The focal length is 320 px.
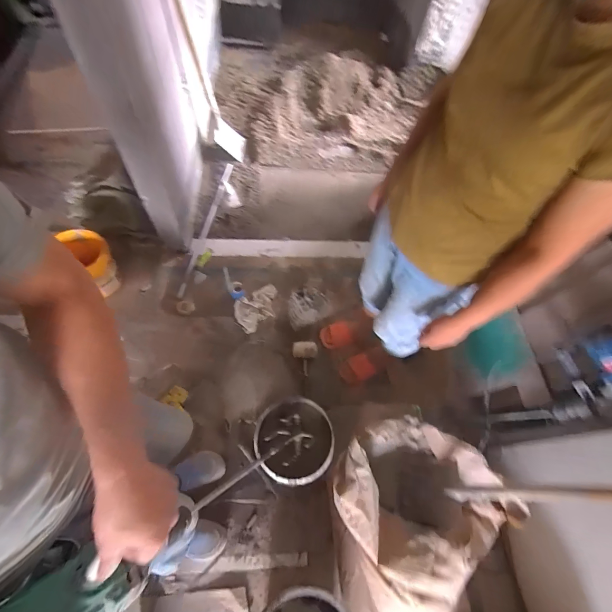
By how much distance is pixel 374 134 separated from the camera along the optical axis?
2.183 meters

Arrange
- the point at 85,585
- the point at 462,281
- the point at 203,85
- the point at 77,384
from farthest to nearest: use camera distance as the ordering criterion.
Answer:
the point at 203,85 → the point at 462,281 → the point at 85,585 → the point at 77,384

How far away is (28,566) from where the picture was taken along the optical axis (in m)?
0.410

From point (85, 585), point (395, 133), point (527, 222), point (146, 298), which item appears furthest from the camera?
point (395, 133)

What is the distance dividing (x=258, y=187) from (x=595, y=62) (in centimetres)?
169.9

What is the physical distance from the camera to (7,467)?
27.0 cm

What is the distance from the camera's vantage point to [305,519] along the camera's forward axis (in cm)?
117.9

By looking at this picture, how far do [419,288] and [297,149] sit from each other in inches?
64.35

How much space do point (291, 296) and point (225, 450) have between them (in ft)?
2.344

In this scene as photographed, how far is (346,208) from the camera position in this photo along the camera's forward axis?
1.875 metres

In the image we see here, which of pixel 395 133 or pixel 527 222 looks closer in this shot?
pixel 527 222

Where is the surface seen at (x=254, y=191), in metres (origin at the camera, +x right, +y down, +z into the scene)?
(-0.304, -0.675, 1.902)

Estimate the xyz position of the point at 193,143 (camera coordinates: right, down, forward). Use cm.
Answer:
(-62.3, -89.7, 177.8)

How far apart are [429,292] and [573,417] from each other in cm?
65.6

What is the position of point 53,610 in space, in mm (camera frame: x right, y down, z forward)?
(-287, 346, 366)

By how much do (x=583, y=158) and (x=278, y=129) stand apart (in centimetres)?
192.1

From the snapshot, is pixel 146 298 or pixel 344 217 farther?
pixel 344 217

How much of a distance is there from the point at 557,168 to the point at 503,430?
1024 millimetres

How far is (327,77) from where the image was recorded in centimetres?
223.7

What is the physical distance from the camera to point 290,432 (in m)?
1.072

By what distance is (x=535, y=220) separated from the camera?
0.555 metres

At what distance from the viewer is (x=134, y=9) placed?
3.791 feet
